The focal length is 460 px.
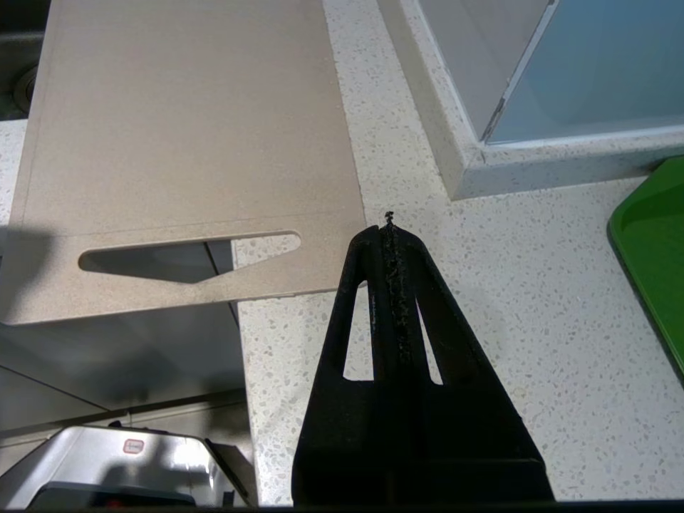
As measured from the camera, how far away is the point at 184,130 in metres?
0.368

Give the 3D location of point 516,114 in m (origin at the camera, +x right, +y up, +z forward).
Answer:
(0.117, 0.096, 0.308)

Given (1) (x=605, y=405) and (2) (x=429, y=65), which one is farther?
(2) (x=429, y=65)

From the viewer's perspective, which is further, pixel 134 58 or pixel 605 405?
pixel 134 58

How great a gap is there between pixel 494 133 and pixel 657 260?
16.7 cm

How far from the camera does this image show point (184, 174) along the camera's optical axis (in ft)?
1.149

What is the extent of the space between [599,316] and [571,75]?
16.7 cm

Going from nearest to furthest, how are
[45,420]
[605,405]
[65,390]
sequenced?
[605,405] → [65,390] → [45,420]

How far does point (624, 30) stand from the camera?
0.856ft

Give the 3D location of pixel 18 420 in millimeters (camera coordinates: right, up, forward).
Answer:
(-658, -333, 914)

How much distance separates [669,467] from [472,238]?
0.627ft

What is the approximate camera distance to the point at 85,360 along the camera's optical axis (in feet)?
2.182

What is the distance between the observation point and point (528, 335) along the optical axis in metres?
0.315

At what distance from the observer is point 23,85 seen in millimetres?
641

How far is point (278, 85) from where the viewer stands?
397 millimetres

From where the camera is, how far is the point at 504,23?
274mm

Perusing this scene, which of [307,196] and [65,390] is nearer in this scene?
[307,196]

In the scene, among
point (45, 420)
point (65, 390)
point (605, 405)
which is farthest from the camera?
point (45, 420)

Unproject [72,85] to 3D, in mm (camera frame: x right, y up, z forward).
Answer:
(-226, 143, 379)

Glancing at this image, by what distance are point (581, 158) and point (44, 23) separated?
0.751 metres

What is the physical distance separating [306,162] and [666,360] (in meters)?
0.297

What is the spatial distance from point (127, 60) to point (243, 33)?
0.105 meters

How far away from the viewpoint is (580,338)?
1.040ft
